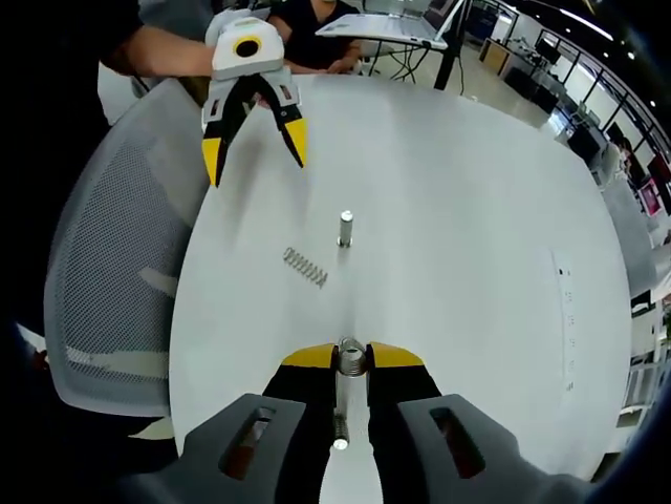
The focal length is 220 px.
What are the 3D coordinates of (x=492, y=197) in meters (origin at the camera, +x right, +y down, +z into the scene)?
(0.234, -0.077, 0.295)

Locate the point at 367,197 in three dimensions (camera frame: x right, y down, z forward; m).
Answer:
(0.027, -0.061, 0.276)

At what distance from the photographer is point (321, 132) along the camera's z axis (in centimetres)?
32.7

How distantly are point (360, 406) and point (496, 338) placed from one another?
6.99 inches

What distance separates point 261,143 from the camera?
0.314 metres

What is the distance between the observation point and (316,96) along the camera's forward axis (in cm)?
38.1

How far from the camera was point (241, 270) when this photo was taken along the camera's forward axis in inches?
9.00

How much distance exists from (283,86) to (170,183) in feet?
0.651

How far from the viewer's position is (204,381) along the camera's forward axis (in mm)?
172

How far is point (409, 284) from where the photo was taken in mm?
233

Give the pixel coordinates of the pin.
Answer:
(338, 435)

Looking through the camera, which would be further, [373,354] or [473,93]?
[473,93]

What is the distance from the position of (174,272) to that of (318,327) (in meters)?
0.212

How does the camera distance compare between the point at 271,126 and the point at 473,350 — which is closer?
the point at 473,350

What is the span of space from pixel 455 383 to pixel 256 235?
0.284m

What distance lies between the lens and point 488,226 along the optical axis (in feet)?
0.891

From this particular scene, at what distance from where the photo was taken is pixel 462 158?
32.7cm

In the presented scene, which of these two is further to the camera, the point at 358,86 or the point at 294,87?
the point at 358,86
